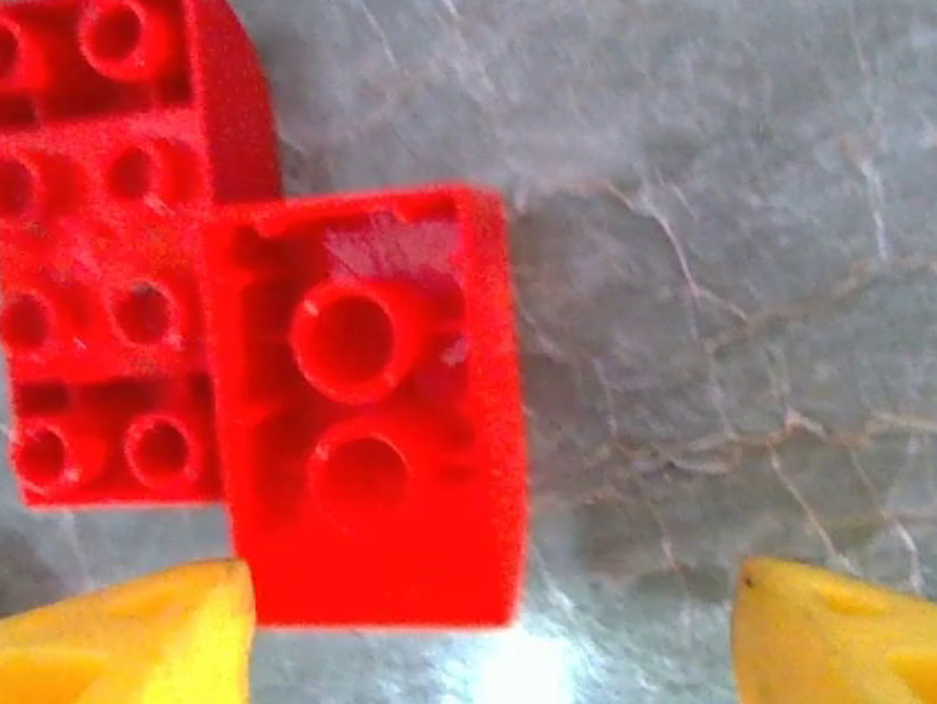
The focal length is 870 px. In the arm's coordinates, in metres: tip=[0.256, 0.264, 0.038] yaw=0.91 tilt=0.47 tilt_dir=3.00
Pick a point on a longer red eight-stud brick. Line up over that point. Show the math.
Longer red eight-stud brick: at (107, 240)
Spot straight below the gripper: (497, 596)
Error right in the picture: about -0.048 m
Error up in the picture: about 0.039 m
Picture right, in the arm's axes = (cos(yaw), sin(yaw)) = (cos(0.91), sin(0.91)) = (0.614, 0.790)
Picture up, in the arm's axes = (-sin(yaw), cos(yaw)) = (-0.790, 0.614)
Move = error right * picture right + error up * picture up = -0.048 * (0.614, 0.790) + 0.039 * (-0.790, 0.614) = (-0.060, -0.014) m
Goal = tip + move = (0.256, 0.264) + (-0.060, -0.014) = (0.196, 0.250) m
Distance to move = sqrt((-0.060)^2 + (-0.014)^2) = 0.062 m
Already lined up (within 0.02 m)? 0.062 >= 0.02, so no
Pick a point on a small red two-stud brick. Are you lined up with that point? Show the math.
Small red two-stud brick: at (367, 403)
Spot straight below the gripper: (497, 596)
Error right in the picture: about -0.016 m
Error up in the picture: about 0.021 m
Picture right, in the arm's axes = (cos(yaw), sin(yaw)) = (cos(0.91), sin(0.91)) = (0.614, 0.790)
Picture up, in the arm's axes = (-sin(yaw), cos(yaw)) = (-0.790, 0.614)
Move = error right * picture right + error up * picture up = -0.016 * (0.614, 0.790) + 0.021 * (-0.790, 0.614) = (-0.026, 0.000) m
Goal = tip + move = (0.256, 0.264) + (-0.026, 0.000) = (0.230, 0.264) m
Distance to move = sqrt((-0.026)^2 + 0.000^2) = 0.026 m
Lined up (within 0.02 m)? 0.026 >= 0.02, so no
